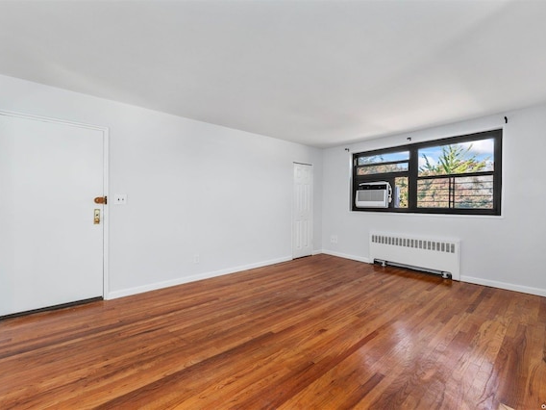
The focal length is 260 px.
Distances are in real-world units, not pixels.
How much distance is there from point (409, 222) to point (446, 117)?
1.78m

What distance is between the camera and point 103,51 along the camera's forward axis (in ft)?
6.98

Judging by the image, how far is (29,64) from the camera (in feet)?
7.66

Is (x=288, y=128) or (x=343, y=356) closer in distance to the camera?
(x=343, y=356)

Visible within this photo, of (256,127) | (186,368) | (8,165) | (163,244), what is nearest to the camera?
(186,368)

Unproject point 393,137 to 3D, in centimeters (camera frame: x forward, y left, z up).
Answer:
(486, -222, 125)

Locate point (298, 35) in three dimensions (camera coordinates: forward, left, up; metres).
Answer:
(1.91, -0.18, 1.24)

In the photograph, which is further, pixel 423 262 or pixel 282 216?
pixel 282 216

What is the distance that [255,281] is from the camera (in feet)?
12.9

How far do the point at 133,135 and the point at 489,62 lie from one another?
152 inches

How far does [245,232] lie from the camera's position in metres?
4.61

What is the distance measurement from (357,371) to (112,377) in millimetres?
1687

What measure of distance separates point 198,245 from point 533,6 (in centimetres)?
407

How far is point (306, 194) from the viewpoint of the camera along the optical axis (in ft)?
18.8

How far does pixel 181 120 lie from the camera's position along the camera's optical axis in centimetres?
378

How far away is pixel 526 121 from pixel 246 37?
387 centimetres

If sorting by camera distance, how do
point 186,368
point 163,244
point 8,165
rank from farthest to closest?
point 163,244, point 8,165, point 186,368

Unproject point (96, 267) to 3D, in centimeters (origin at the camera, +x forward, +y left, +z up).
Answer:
(310, 212, -74)

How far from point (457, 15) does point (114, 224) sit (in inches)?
150

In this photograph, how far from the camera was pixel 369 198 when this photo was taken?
5.18 meters

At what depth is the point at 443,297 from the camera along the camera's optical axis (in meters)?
3.32

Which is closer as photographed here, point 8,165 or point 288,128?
point 8,165

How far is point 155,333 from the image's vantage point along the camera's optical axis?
236 centimetres
